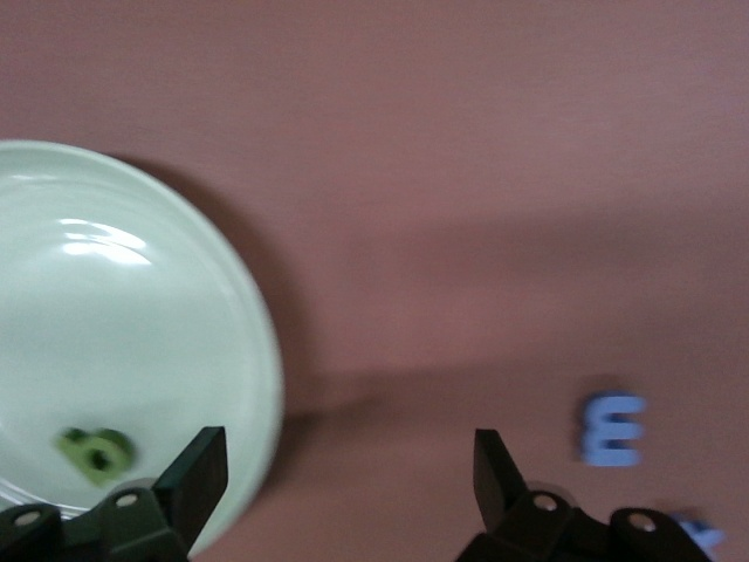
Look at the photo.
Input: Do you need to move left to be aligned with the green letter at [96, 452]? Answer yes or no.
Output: yes
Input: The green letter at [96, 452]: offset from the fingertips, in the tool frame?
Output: left: 12.7 cm / down: 2.4 cm / forward: 5.3 cm
